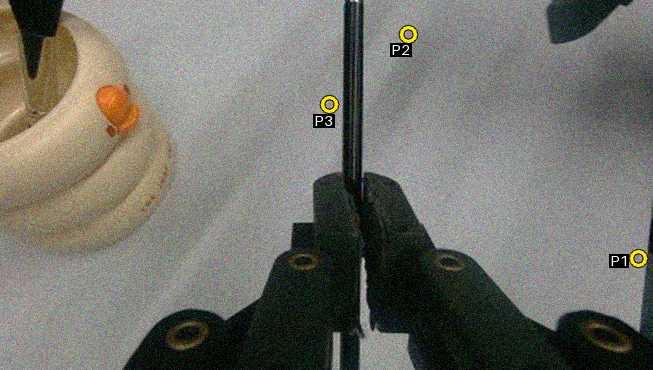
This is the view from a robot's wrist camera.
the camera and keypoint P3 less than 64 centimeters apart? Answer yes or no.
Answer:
Yes.
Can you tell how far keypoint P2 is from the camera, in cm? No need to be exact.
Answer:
31 centimeters.
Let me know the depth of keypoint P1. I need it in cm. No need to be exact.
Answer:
24 centimeters.
